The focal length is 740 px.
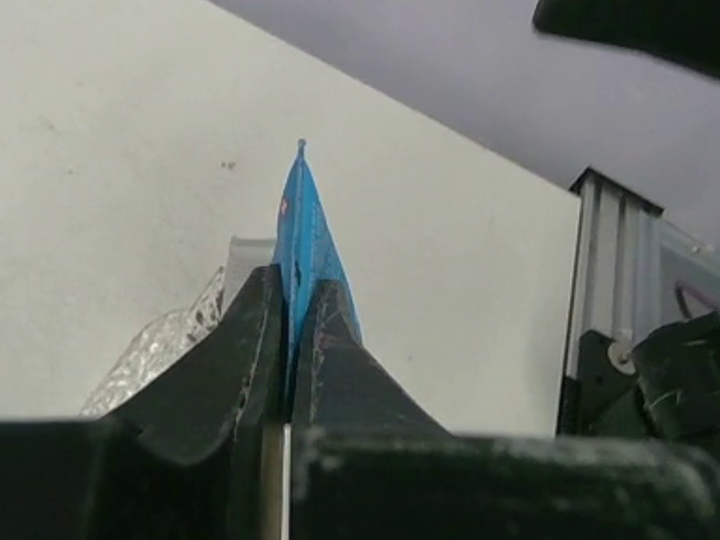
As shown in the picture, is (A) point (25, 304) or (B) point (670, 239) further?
(B) point (670, 239)

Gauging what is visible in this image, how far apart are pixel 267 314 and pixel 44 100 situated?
1.685ft

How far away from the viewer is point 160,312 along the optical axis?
500mm

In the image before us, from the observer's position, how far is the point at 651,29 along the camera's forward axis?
0.561 ft

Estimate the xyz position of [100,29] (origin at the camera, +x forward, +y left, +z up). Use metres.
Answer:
(0.618, 0.227, 0.210)

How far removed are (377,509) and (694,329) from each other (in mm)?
507

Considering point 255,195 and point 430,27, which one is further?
point 430,27

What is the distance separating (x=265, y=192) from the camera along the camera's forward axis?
593 millimetres

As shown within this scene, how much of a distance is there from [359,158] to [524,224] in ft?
0.555

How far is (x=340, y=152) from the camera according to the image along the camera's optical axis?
652 millimetres

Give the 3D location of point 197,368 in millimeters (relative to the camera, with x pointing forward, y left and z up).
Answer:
(95, 21, -13)

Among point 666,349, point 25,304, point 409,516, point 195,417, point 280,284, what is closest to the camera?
point 409,516

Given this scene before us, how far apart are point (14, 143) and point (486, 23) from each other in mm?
427

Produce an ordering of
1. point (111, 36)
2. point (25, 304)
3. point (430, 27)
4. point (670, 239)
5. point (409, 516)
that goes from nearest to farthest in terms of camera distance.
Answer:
point (409, 516)
point (25, 304)
point (111, 36)
point (430, 27)
point (670, 239)

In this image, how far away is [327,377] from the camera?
92 millimetres

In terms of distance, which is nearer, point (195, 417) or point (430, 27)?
point (195, 417)

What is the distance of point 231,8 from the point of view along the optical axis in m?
0.738

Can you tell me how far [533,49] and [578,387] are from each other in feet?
1.020

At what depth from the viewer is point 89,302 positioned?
483 millimetres

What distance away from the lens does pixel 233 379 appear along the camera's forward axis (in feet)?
0.298

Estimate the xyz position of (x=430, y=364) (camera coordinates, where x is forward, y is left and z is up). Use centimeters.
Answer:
(56.7, -5.2, -7.0)

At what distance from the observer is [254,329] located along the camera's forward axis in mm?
110

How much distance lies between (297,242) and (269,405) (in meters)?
0.046
